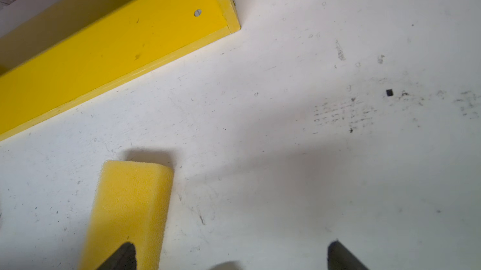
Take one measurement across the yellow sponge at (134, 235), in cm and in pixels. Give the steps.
Real span ≈ 7.2 cm
Edges: (88, 227), (162, 240)
Span in pixels = √((162 − 88)² + (240 − 227)²) = 75 px
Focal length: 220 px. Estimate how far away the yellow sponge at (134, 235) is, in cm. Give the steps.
Depth = focal length × real span ÷ span in pixels = 220 × 7.2 ÷ 75 = 21.1 cm
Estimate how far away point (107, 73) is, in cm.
27.9
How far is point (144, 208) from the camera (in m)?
0.194
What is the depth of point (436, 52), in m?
0.174
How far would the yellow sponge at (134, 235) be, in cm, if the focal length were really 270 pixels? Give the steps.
Depth = focal length × real span ÷ span in pixels = 270 × 7.2 ÷ 75 = 25.9 cm
